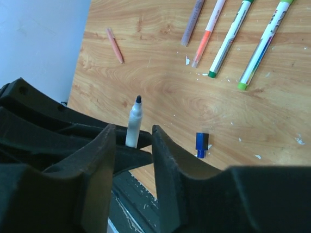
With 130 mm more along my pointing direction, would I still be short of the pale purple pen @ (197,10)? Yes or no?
yes
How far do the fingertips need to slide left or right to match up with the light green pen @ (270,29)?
right: 152 mm
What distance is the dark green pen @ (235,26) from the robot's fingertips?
204 mm
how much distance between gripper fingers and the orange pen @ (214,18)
223 mm
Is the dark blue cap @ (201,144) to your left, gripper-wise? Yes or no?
no
